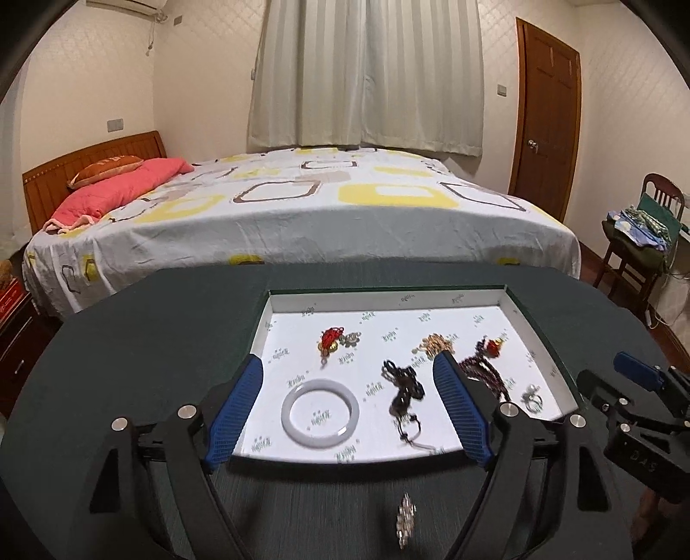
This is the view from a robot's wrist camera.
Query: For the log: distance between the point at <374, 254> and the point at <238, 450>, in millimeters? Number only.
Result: 408
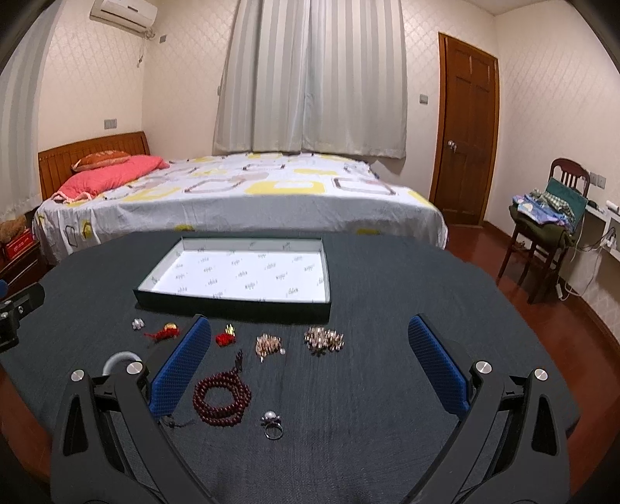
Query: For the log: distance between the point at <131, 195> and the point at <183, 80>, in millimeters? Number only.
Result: 1621
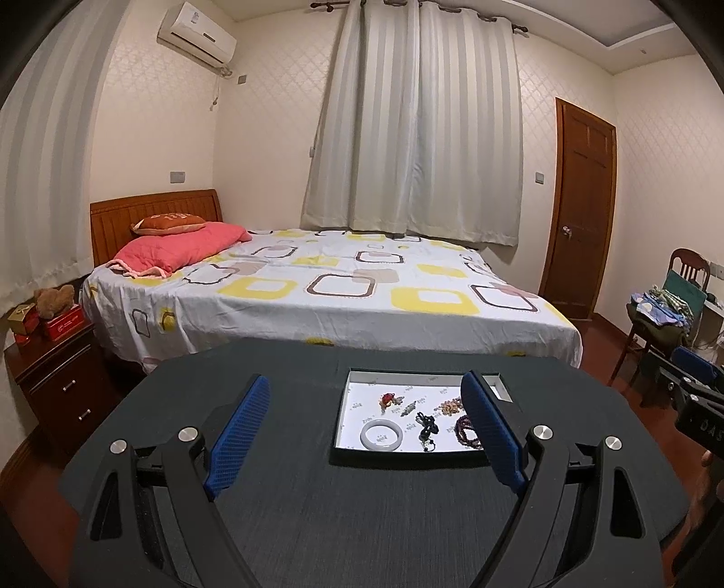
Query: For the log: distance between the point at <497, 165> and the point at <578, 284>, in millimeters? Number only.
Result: 1357
